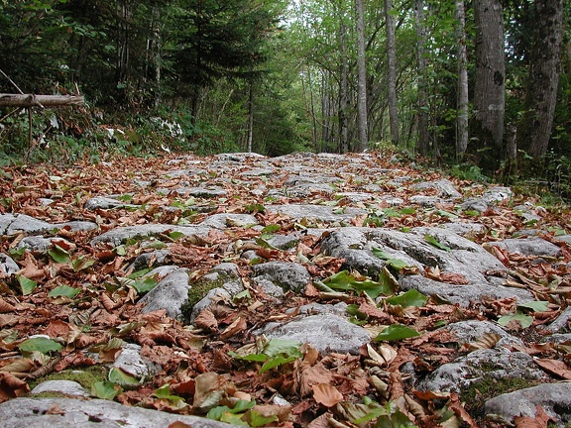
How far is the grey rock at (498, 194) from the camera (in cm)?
529.3
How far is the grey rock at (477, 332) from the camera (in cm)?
175.8
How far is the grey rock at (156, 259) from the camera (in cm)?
269.3
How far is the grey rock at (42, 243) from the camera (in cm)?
301.8
